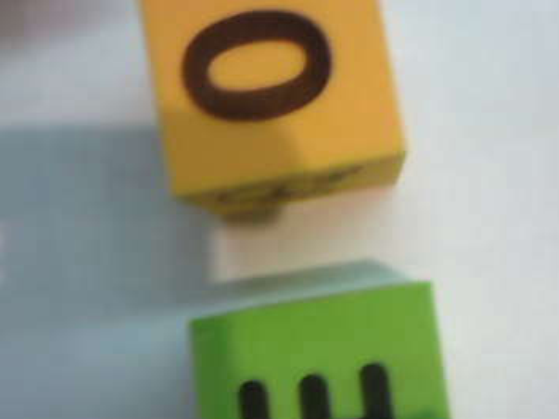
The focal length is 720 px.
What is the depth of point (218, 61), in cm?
15.1
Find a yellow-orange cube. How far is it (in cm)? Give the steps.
Pixel: (264, 29)
Opposite edges: (156, 93), (385, 50)
Size in pixels = √((385 - 156)² + (93 - 50)²) = 233 px
Real size ≈ 4.9 cm
Depth = focal length · real size / size in pixels = 720 · 4.9 / 233 = 15.1 cm
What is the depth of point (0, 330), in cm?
19.8
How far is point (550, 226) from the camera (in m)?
0.199
